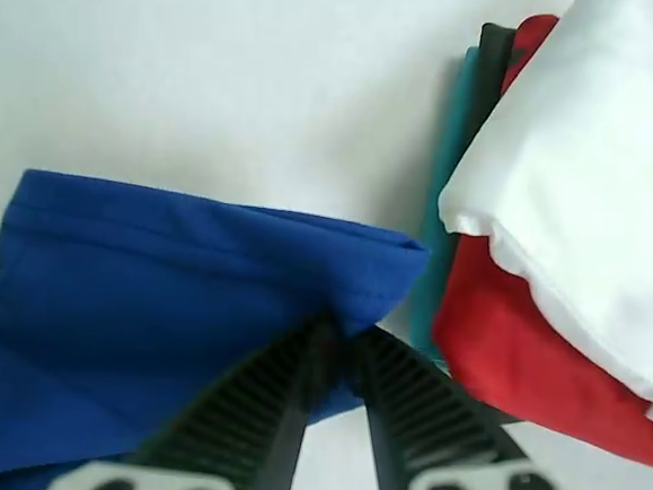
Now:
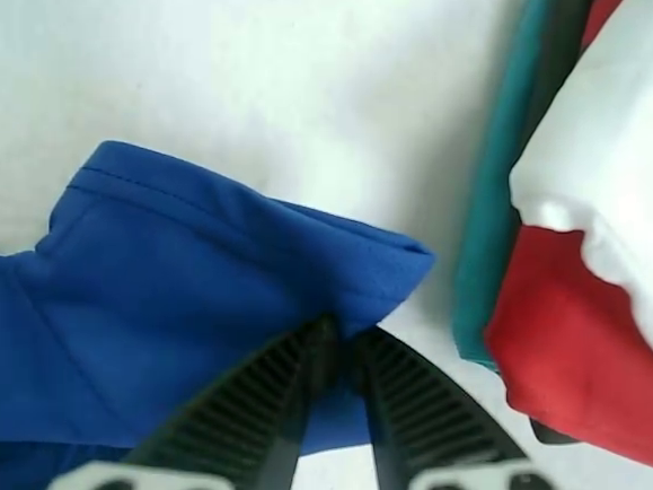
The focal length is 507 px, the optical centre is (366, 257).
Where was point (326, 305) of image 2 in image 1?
moved
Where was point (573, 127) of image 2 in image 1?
[481, 161]
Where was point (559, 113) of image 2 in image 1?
[474, 152]
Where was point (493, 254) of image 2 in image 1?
[441, 271]
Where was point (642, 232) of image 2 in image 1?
[531, 233]
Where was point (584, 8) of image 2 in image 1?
[502, 76]
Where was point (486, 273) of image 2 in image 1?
[436, 287]
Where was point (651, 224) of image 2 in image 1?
[538, 228]
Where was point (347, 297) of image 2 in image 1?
moved
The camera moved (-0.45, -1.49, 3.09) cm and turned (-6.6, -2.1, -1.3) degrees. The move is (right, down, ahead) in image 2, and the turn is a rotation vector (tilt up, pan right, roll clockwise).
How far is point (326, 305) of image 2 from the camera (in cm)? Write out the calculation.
Same point in image 1: it moved, so can't triangulate
Depth by eye: about 13.7 cm
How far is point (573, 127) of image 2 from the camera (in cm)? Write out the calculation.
Same point in image 1: (481, 161)
Lens distortion: small
With the camera's turn undone = (481, 161) rotated by (6.6, 2.1, 1.3) degrees = (507, 101)
Parallax in x = 507 - 573 = -66 px
Pixels from centre = 507 - 366 = 141 px
Depth = (focal length * move right - pixels from centre * move ahead) / parallax = (507 * (-0.45) - 141 * 3.09) / (-66) = (-228.15 - 435.69) / (-66) = -663.84 / (-66) = 10.1 cm
